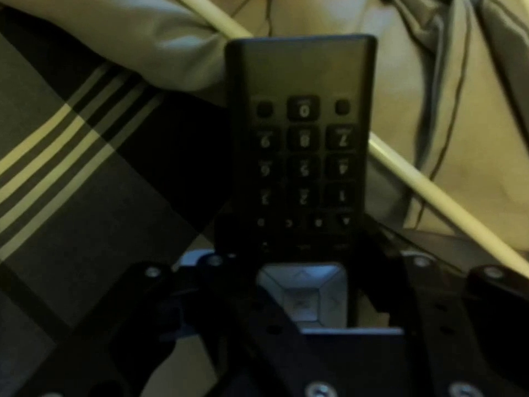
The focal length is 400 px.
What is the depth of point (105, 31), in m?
0.162
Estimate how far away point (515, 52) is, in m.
0.147
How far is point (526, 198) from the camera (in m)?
0.161
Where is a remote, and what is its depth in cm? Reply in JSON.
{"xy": [298, 78], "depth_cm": 12.7}
